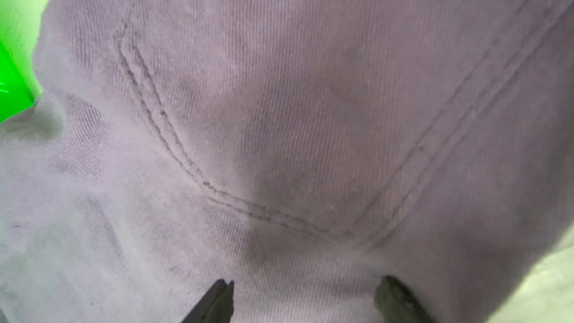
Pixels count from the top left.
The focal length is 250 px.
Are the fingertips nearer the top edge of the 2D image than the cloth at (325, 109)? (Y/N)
N
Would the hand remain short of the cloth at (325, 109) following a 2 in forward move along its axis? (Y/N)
N
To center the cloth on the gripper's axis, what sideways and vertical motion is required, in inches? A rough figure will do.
0 in right, 2 in up
